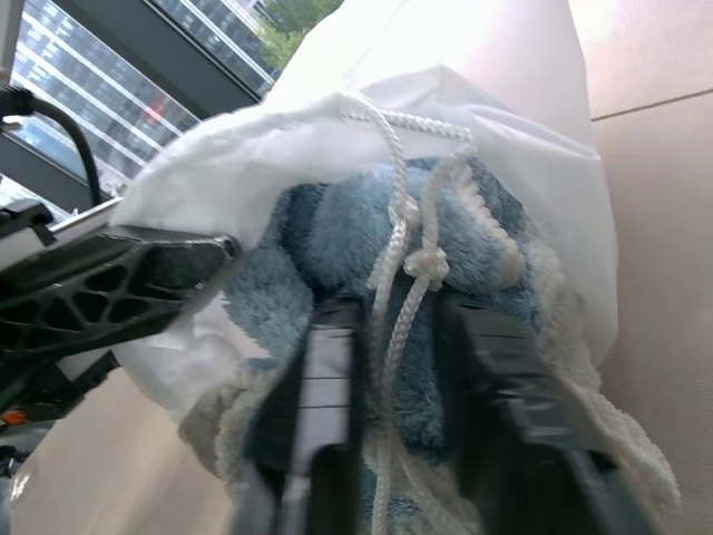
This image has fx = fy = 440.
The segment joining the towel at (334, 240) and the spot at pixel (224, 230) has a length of 2.9 cm.
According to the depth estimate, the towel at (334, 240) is 10.3 cm from the camera.
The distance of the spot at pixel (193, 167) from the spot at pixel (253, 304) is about 3.7 cm.
